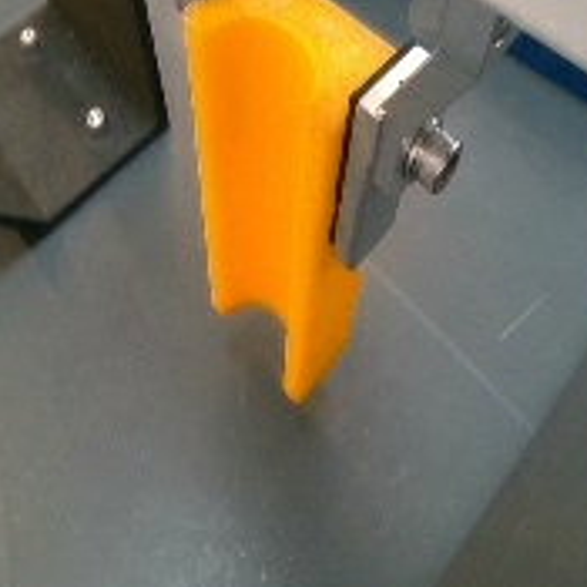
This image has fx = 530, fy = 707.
What is the depth value of the spot at (x=498, y=501)? Use cm. Digits only. Answer: 19.5
What's the distance to the spot at (x=11, y=72) from the camera position? Use cm. Digits only. Answer: 29.2
Depth estimate for the spot at (x=501, y=270), please. Use cm. Digits only. Answer: 24.8
need distance the spot at (x=528, y=558) to the spot at (x=11, y=72)
Use cm. Digits only. Answer: 31.2
Please identify which of the spot at (x=333, y=414) and the spot at (x=270, y=112) is nearest the camera. Answer: spot at (x=270, y=112)
Now find how far the spot at (x=25, y=223) is from the spot at (x=501, y=270). Use cm. Digits only. Answer: 22.3
what depth is the spot at (x=528, y=558) at
Use cm. Digits only. Answer: 17.4
